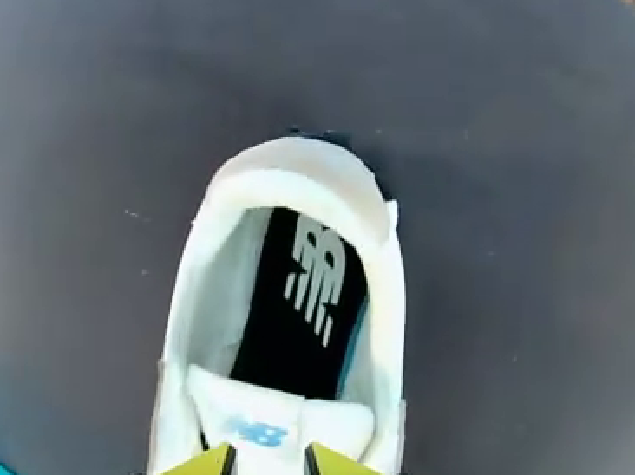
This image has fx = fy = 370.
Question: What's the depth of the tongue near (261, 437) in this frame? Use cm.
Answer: About 11.1 cm.

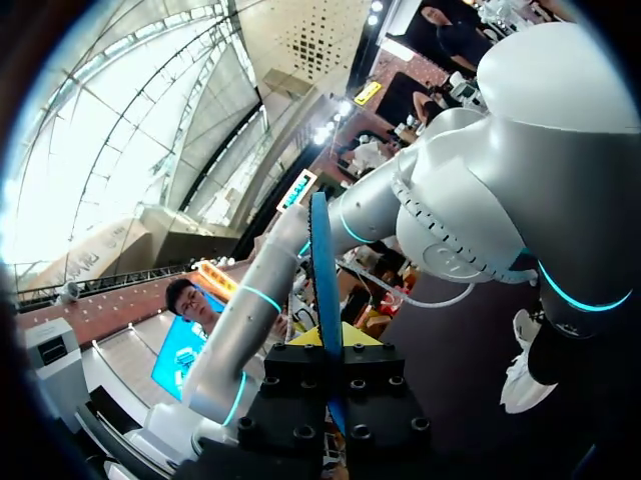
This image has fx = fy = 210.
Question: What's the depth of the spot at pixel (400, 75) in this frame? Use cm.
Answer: About 481.8 cm.

